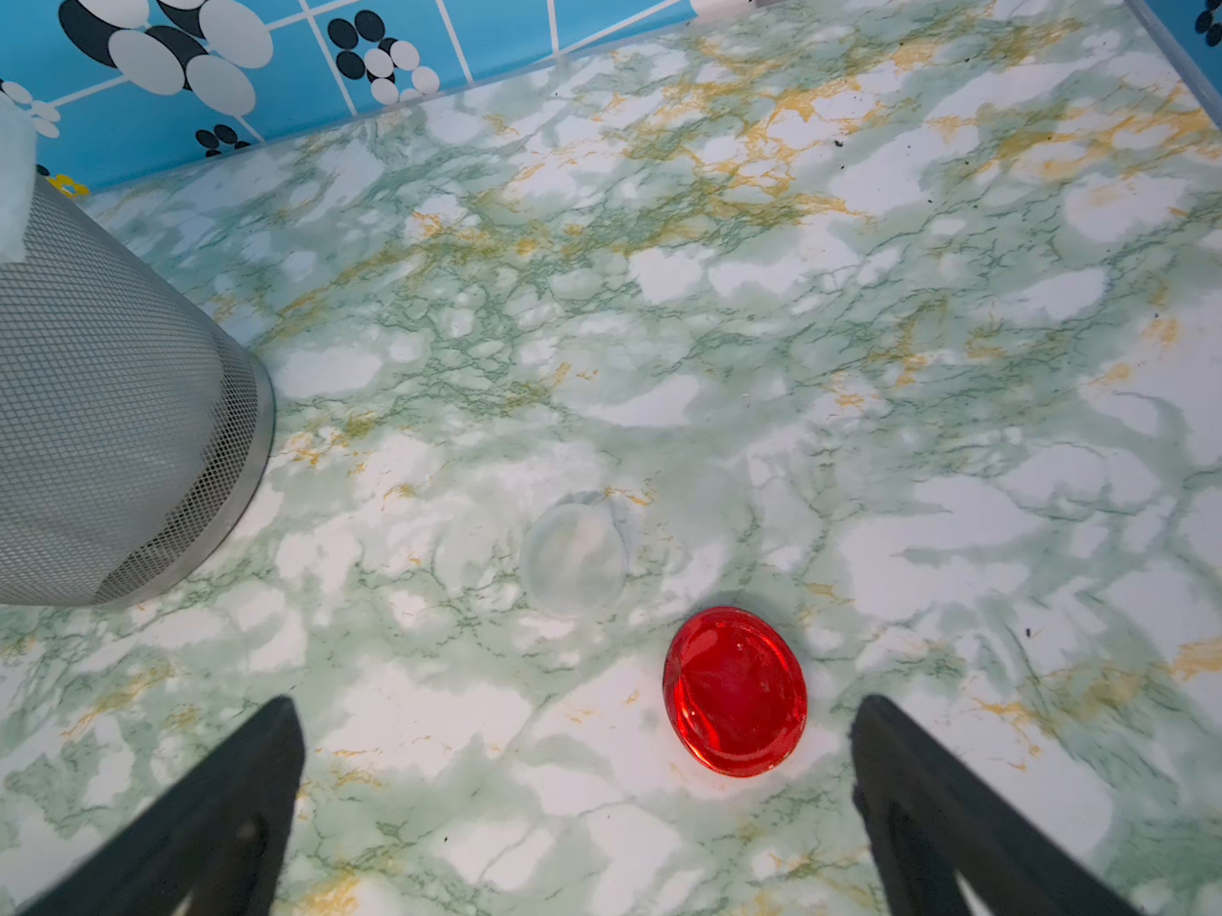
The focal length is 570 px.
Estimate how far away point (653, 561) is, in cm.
29.4
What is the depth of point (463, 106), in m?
0.485
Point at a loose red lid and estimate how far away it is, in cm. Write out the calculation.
Location: (735, 690)
Endpoints: (673, 727), (794, 655)
Size in the image = √((794 − 673)² + (727 − 655)²) = 141 px
Physical size ≈ 6.1 cm
Distance = focal length × physical size ÷ size in the image = 570 × 6.1 ÷ 141 = 24.7 cm
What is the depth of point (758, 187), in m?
0.381
